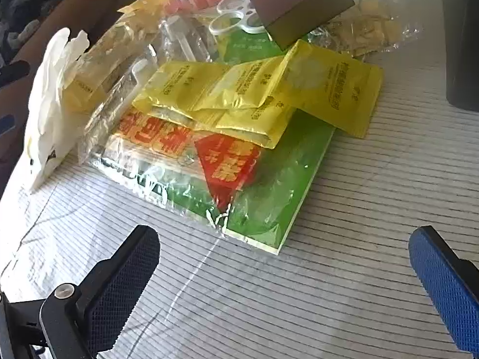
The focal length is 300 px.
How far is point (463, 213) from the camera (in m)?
0.154
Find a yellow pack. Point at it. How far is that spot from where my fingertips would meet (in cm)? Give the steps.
Where the fingertips would meet: at (287, 220), depth ≈ 12.9 cm
Yellow pack: at (322, 82), depth ≈ 20.2 cm
Ahead = object depth − fingertip depth = 20.2 − 12.9 = 7.3 cm
Right of the fingertips ≈ 2.4 cm
Down from the fingertips ≈ -7.3 cm
Distance = √(ahead² + right² + down²) = √(7.3² + 2.4² + (-7.3)²) = 10.6 cm
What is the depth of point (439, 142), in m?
0.183
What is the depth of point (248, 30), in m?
0.282
